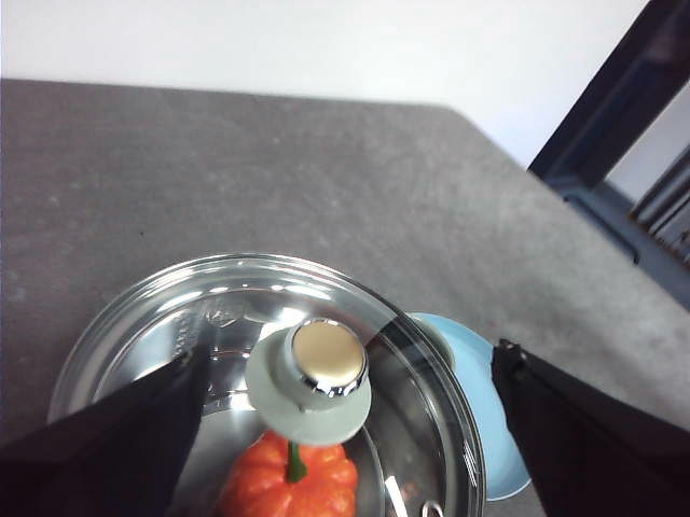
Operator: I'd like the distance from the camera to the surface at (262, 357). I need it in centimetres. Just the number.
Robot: 25.4
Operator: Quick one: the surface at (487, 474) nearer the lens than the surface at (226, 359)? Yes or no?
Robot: no
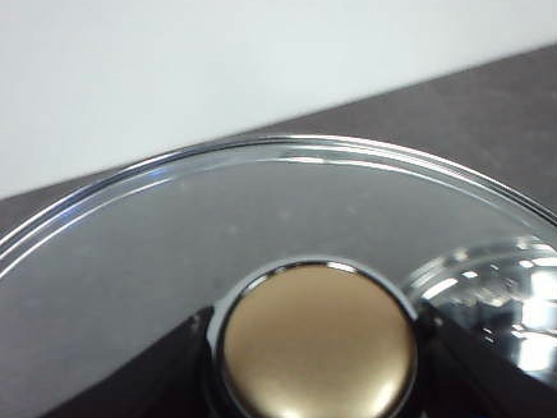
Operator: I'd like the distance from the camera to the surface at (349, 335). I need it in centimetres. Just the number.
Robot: 10.5
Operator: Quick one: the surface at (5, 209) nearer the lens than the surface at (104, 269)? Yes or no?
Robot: no
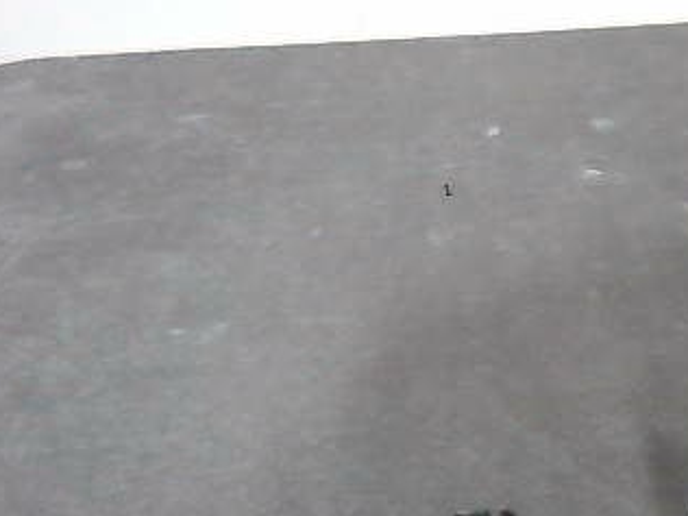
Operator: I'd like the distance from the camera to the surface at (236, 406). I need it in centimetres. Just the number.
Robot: 36.4
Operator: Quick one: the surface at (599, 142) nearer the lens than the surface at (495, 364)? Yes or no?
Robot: no
